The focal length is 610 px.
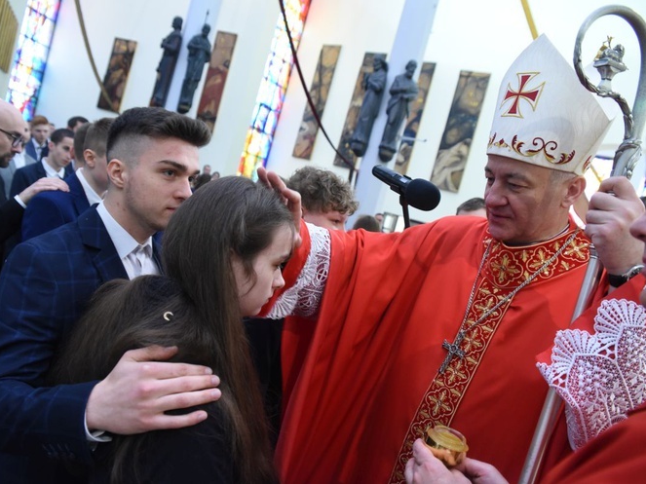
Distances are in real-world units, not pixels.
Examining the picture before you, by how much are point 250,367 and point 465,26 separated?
1398 cm

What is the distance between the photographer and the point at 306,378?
1.82m

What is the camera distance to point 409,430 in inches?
72.1

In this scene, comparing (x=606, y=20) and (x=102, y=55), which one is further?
(x=102, y=55)

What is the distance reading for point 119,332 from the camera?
1226 millimetres

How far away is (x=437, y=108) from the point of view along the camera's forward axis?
1392 cm

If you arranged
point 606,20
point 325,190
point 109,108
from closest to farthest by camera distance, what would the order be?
point 325,190, point 606,20, point 109,108

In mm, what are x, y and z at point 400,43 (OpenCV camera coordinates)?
(1151, -2936, 8991)

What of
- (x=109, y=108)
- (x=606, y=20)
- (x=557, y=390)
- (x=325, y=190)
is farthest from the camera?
(x=109, y=108)

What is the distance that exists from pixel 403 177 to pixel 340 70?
14512 millimetres

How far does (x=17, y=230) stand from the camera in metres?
2.60

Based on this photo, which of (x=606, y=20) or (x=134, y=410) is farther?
(x=606, y=20)

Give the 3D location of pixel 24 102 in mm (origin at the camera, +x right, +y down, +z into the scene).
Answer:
(-7307, -3415, 14797)

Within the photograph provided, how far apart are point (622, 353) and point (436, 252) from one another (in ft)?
2.84

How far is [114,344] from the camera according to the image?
1207 mm

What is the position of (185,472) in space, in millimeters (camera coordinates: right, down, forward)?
(-236, 397, 1043)

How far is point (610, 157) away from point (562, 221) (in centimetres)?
986

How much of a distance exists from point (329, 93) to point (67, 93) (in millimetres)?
6640

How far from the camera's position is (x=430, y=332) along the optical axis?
1.92 metres

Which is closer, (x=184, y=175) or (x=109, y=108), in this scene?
(x=184, y=175)

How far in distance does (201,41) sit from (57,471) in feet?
34.3

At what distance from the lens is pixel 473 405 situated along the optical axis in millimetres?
1776

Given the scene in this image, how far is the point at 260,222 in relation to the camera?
1359 mm
